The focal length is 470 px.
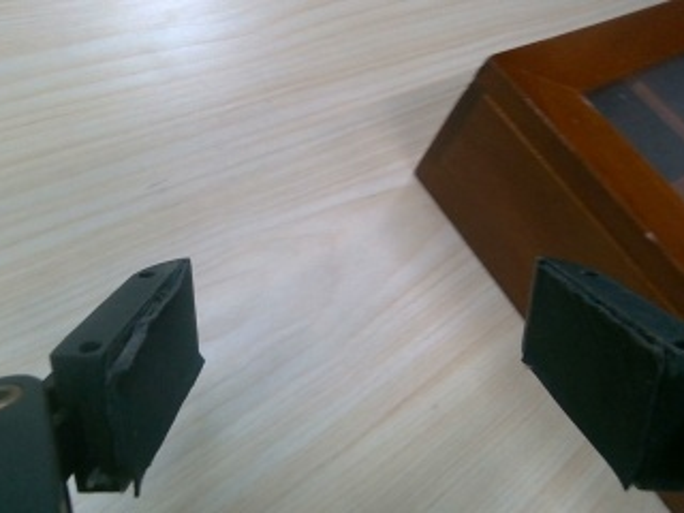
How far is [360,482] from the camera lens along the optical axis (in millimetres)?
139

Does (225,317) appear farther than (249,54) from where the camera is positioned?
No

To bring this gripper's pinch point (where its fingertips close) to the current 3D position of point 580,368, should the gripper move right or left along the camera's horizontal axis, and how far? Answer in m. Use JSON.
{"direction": "right", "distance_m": 0.037}

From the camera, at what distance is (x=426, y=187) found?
19.7cm

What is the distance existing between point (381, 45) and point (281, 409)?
0.607 feet

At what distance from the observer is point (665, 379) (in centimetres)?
6.4

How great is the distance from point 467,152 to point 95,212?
13.4 cm

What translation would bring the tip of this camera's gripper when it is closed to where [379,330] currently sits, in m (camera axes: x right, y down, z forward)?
(0.010, 0.018, 0.050)

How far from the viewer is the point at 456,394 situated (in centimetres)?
16.1

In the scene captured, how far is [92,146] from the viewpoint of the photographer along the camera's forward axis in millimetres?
167

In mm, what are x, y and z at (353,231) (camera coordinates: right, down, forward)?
(4, -9, 180)

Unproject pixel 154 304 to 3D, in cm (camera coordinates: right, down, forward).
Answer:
(-3.1, 0.8, 7.6)

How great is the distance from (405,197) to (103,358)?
15.1 cm

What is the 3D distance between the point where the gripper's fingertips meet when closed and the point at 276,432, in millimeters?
57

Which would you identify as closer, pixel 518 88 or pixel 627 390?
pixel 627 390

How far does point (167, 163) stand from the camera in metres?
0.172

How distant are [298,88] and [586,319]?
0.166m

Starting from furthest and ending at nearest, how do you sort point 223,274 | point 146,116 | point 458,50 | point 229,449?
1. point 458,50
2. point 146,116
3. point 223,274
4. point 229,449

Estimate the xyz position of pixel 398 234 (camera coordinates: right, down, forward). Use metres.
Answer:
(0.022, -0.009, 0.185)

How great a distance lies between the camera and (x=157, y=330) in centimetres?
7.4

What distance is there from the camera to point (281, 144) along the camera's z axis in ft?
0.626

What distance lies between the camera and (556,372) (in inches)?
3.45

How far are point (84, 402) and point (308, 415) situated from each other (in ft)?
0.302

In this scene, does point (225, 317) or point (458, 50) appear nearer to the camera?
point (225, 317)

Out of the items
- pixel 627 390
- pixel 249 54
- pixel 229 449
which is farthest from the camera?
pixel 249 54

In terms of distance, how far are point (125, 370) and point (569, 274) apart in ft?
0.252

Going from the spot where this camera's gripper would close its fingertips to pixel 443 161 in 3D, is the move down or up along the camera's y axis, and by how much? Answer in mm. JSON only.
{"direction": "up", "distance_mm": 45}
